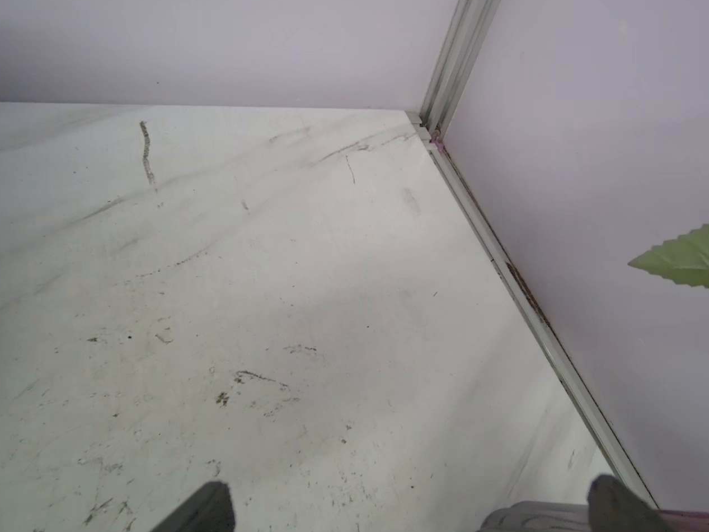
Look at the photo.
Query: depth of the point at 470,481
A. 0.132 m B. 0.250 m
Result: B. 0.250 m
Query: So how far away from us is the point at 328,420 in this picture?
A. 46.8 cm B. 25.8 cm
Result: B. 25.8 cm
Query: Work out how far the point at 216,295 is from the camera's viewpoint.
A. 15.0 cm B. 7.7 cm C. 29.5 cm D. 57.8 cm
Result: C. 29.5 cm
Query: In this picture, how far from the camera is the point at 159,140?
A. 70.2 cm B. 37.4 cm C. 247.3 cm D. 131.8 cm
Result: B. 37.4 cm
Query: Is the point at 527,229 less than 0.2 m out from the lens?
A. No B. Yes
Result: A. No
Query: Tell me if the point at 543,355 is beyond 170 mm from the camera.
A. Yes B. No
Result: A. Yes
